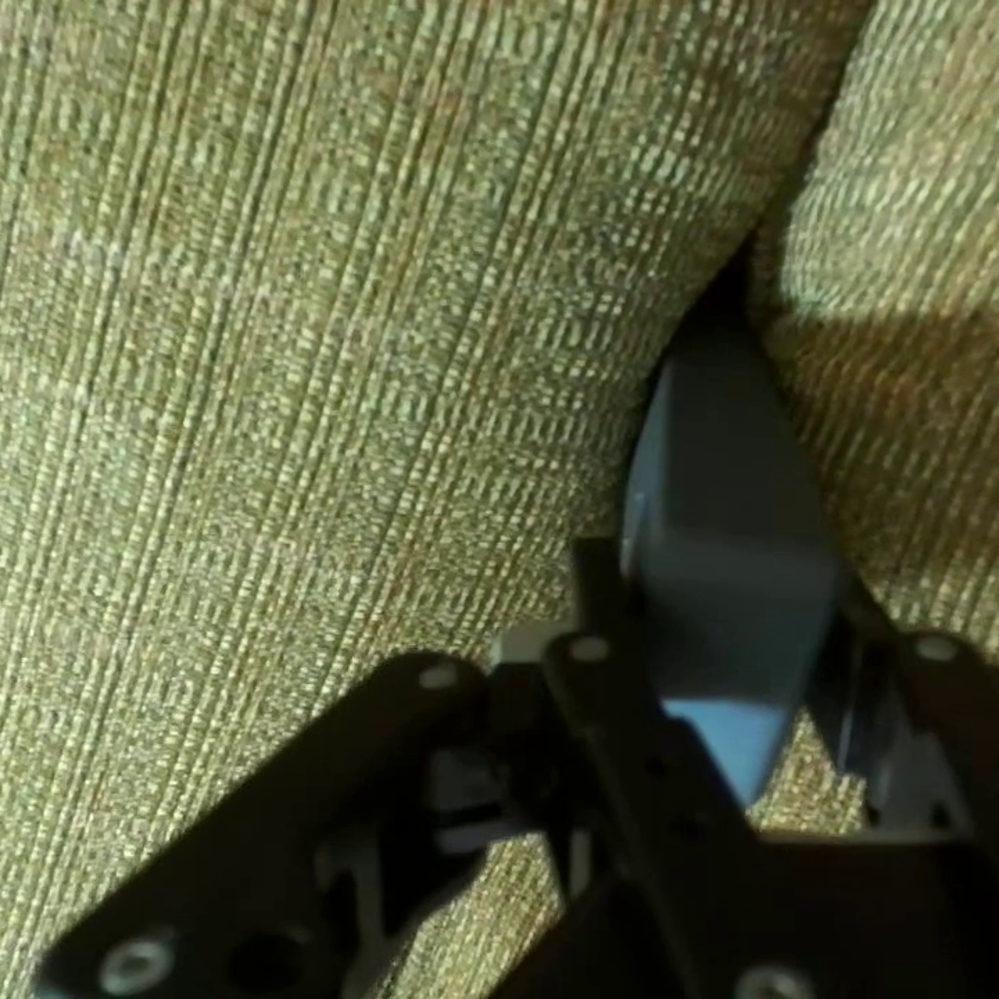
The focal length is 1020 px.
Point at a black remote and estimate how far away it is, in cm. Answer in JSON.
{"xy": [736, 477], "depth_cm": 16.0}
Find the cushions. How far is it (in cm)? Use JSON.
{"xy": [214, 361], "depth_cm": 19.6}
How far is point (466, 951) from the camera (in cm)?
24.9
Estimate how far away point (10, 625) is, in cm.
22.0
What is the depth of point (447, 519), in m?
0.214
